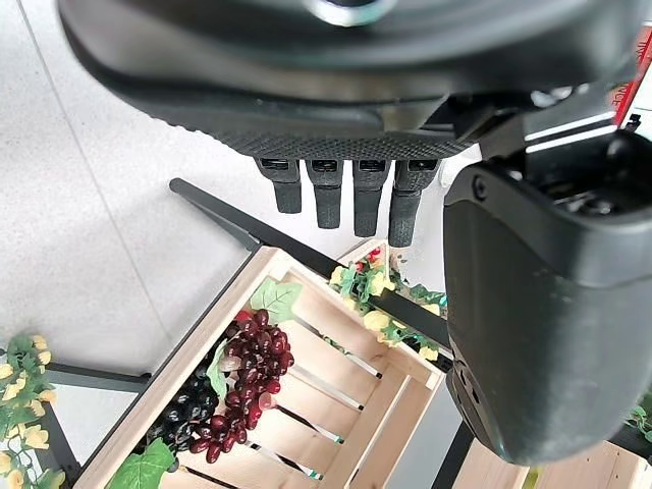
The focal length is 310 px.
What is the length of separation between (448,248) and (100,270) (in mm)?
735

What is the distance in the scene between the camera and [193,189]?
623 millimetres

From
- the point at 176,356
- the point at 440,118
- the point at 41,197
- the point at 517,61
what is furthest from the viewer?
the point at 41,197

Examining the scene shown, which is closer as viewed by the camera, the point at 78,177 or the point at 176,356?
the point at 176,356

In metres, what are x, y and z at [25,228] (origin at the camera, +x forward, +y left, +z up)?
(0.505, 0.518, 0.044)

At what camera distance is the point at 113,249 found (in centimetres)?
61.7

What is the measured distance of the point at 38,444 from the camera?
1.365ft

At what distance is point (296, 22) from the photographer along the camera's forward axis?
0.132ft

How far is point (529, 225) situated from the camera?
51mm

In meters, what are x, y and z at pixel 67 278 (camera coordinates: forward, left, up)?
(0.577, 0.509, -0.043)

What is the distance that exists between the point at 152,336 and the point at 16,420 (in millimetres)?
324

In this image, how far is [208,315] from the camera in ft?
1.30

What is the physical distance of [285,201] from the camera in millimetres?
158

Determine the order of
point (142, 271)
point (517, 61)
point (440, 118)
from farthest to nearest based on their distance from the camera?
point (142, 271) → point (440, 118) → point (517, 61)

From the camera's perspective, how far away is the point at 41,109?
467mm

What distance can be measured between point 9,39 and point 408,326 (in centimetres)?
66.3

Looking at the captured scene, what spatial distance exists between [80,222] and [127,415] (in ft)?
1.26

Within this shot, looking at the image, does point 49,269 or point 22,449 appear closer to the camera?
point 22,449

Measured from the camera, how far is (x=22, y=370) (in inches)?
19.81

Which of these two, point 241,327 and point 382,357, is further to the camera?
point 382,357

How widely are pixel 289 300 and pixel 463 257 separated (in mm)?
388

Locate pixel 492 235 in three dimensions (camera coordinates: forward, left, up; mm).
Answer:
(61, -30, 4)
